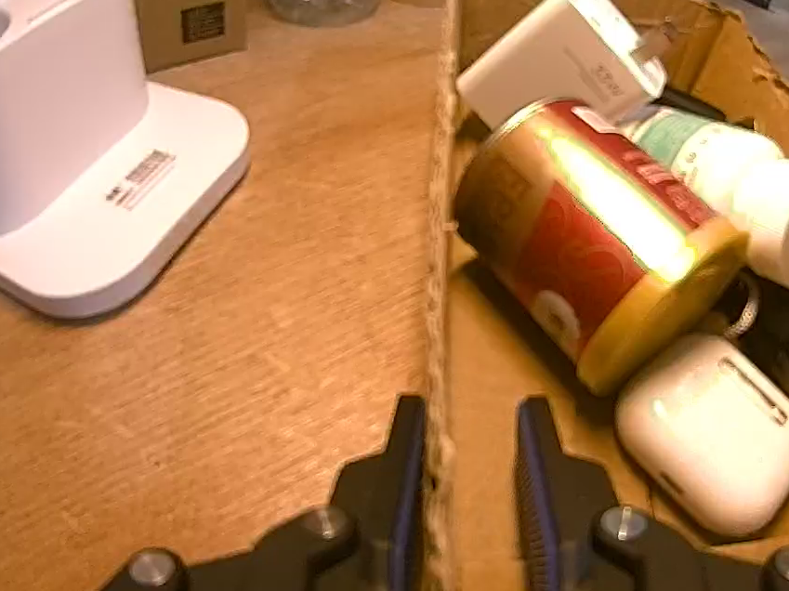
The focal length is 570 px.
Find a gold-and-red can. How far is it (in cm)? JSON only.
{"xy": [611, 254], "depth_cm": 12.2}
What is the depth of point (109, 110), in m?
0.161
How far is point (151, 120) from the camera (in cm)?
18.2
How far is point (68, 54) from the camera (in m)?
0.132
